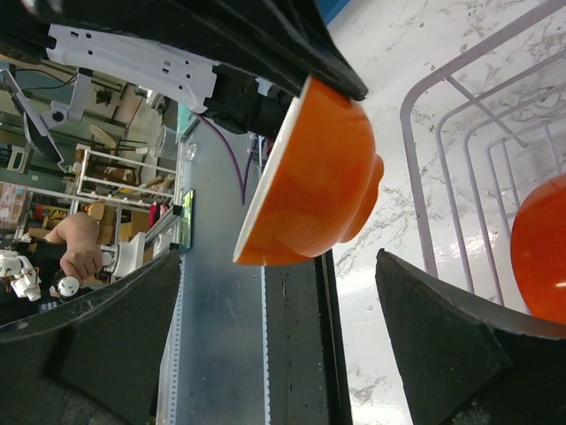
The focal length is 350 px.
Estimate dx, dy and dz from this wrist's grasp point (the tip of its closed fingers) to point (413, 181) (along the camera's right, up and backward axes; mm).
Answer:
(88, 42, -77)

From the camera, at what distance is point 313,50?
14.2cm

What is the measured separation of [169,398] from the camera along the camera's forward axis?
2.461 ft

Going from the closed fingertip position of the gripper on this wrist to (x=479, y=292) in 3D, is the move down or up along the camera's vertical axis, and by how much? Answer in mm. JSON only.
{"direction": "down", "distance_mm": 45}

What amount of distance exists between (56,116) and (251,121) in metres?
0.55

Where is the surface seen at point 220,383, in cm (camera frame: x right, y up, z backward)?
(-10.5, -29.4, -59.4)

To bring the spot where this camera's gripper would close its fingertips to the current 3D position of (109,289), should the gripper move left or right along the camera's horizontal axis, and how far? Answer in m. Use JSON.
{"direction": "left", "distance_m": 0.050}

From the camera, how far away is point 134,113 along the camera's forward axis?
15.063 feet

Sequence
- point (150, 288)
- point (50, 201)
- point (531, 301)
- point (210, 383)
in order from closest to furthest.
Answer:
point (150, 288)
point (531, 301)
point (210, 383)
point (50, 201)

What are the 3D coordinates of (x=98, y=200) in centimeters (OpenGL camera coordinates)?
(-184.5, 12.8, -346.9)

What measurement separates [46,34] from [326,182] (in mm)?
419

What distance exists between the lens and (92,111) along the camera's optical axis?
4.46 metres

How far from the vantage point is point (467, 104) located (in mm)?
242

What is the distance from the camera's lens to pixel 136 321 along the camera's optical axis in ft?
0.35

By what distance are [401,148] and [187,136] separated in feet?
2.59

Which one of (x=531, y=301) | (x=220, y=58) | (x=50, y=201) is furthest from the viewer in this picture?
(x=50, y=201)

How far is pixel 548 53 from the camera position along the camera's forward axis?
0.28m

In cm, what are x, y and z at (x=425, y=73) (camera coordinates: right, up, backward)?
(15.7, 15.3, -37.5)

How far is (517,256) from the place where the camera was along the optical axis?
0.561ft

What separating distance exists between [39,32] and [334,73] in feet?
1.32

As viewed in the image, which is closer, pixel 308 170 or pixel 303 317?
pixel 308 170

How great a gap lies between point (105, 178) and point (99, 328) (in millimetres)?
4330

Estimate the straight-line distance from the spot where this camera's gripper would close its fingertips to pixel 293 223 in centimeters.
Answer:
1.8

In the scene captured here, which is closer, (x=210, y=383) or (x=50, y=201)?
(x=210, y=383)

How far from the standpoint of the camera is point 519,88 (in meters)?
0.29

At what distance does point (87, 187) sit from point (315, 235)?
4.08 meters

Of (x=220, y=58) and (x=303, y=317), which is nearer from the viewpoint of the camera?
(x=220, y=58)
